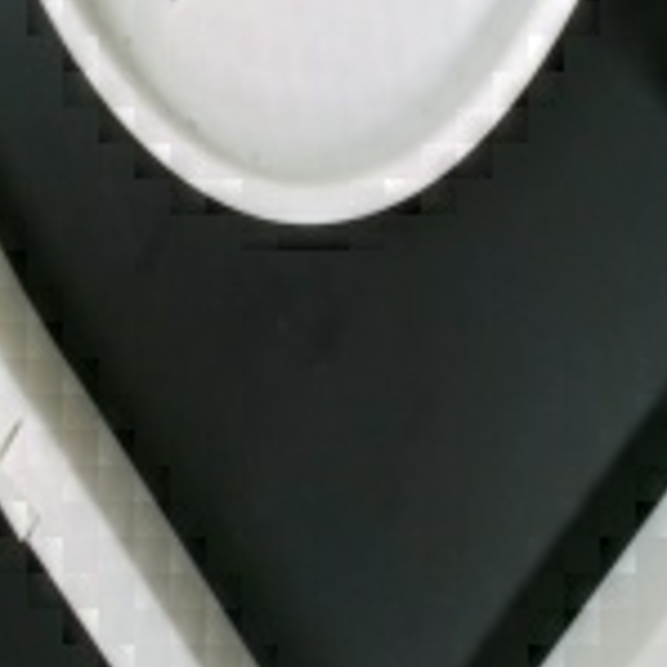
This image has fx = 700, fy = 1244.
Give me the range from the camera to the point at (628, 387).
25 centimeters.
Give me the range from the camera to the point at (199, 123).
22 centimeters.
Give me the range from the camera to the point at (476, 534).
25 centimeters.
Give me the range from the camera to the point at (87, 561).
22 centimeters.
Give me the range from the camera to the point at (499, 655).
26 centimeters.
